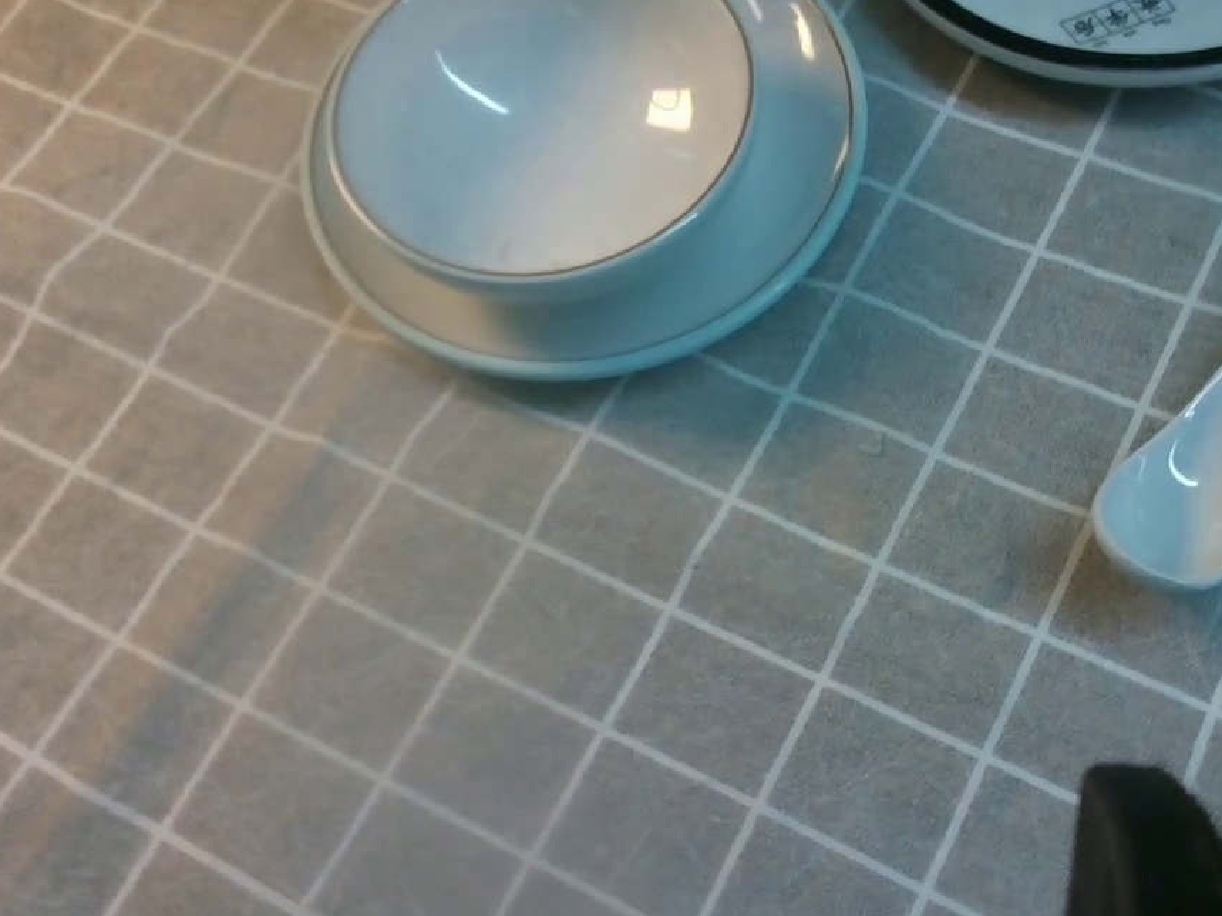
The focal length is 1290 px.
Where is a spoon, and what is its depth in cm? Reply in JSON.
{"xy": [1170, 507], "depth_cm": 34.8}
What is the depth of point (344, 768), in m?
0.36
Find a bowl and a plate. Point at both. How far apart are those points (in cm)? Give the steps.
Bowl: at (582, 154), depth ≈ 37.5 cm
Plate: at (1120, 37), depth ≈ 42.4 cm
Gap in the image plane ≈ 17.7 cm
Depth gap = 42.4 - 37.5 = 4.9 cm
Straight-line distance = √(gap in the image plane² + depth gap²) = √(17.7² + 4.9²) = 18.4 cm
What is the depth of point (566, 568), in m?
0.38
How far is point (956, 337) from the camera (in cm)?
39.5
